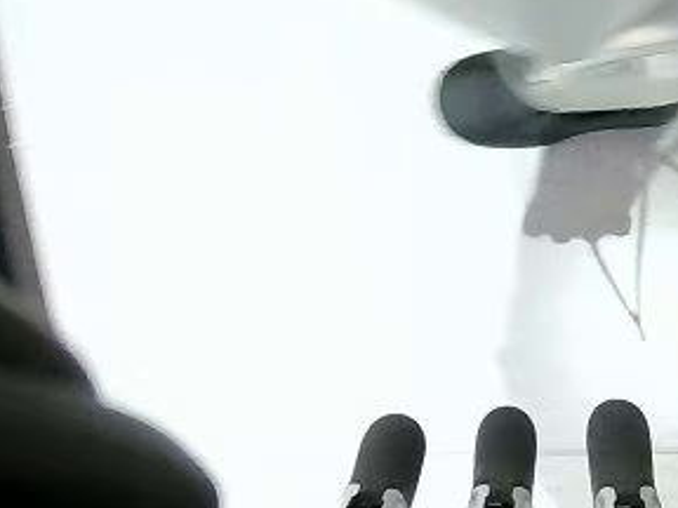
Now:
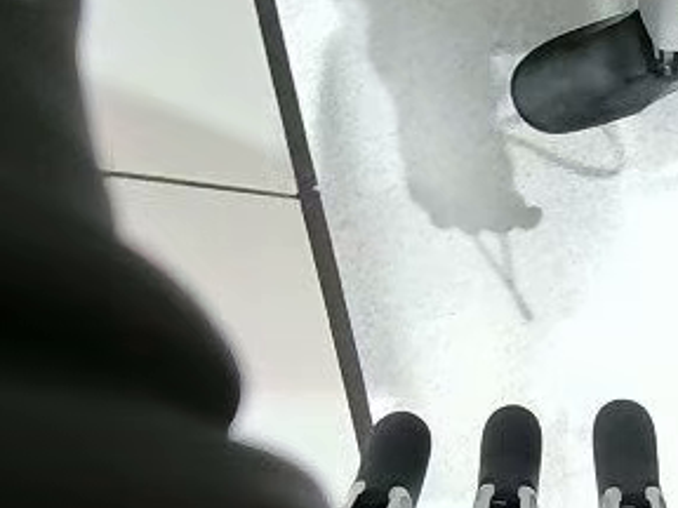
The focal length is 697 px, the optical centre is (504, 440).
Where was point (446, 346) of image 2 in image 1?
[149, 263]
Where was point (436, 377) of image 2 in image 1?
[140, 291]
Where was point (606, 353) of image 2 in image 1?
[294, 286]
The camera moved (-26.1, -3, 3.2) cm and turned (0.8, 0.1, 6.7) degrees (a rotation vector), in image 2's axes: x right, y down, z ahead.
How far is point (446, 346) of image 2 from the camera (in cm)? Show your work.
Same point in image 1: (149, 263)
Lens distortion: small
Corrected for the turn = (149, 263) rotated by (-0.8, -0.1, -6.7) degrees = (131, 316)
Parallax in x = 131 - 446 = -315 px
Pixels from centre = 131 - 504 = -373 px
Depth = (focal length · move right - pixels from centre · move ahead) / parallax = (697 · (-26.1) - (-373) · 3.2) / (-315) = (-18191.7 - (-1193.6)) / (-315) = -16998.1 / (-315) = 54.0 cm
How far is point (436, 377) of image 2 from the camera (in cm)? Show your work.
Same point in image 1: (140, 291)
Lens distortion: small
Corrected for the turn = (140, 291) rotated by (-0.8, -0.1, -6.7) degrees = (125, 344)
Parallax in x = 125 - 436 = -311 px
Pixels from centre = 125 - 504 = -379 px
Depth = (focal length · move right - pixels from centre · move ahead) / parallax = (697 · (-26.1) - (-379) · 3.2) / (-311) = (-18191.7 - (-1212.8)) / (-311) = -16978.9 / (-311) = 54.6 cm
